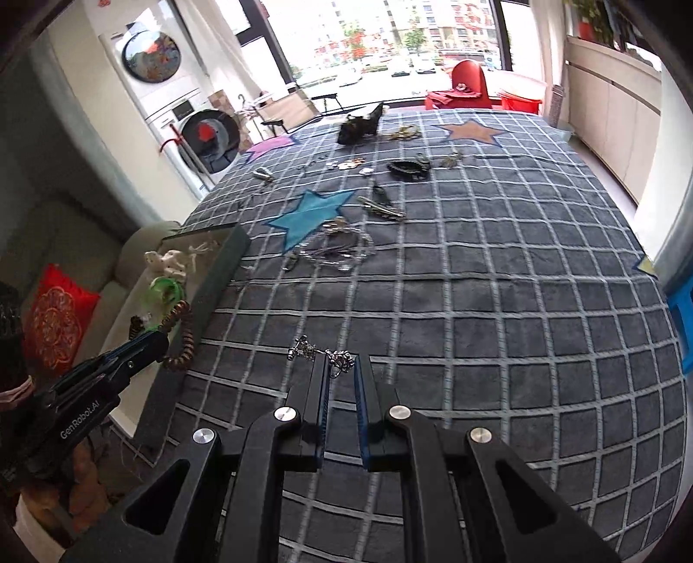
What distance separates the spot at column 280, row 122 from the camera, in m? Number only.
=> 1.278
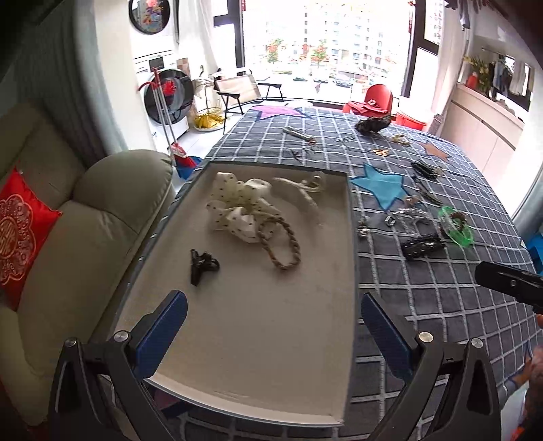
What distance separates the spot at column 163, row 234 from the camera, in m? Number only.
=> 0.220
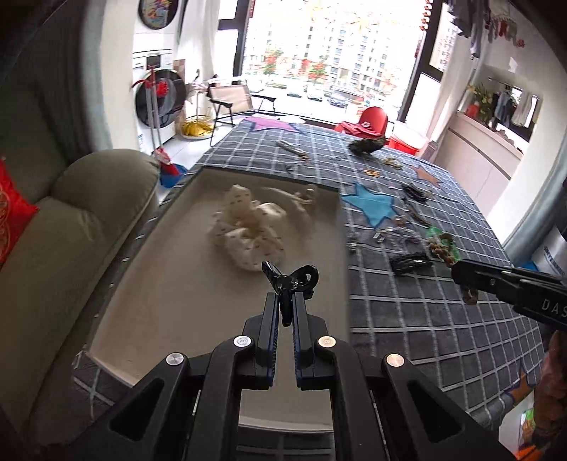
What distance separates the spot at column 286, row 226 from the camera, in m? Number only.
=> 0.281
